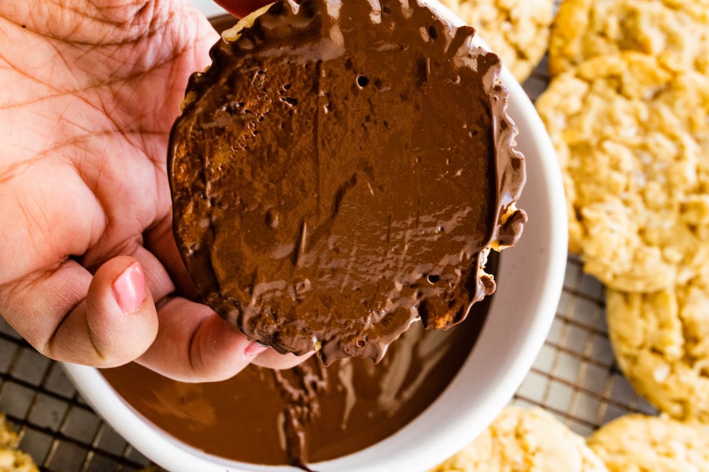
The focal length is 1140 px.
[INFO] straight-line distance the chocolate-dipped cookie seen at (344, 173) to the spot at (471, 111): 0.029 m
[INFO] straight-line distance the spot at (118, 247) to the coconut cookie seen at (646, 167): 0.155 m
[INFO] straight-line distance the spot at (155, 229) to the spot at (585, 333): 0.137 m
[INFO] the chocolate-dipped cookie seen at (344, 173) camera range: 0.232 m
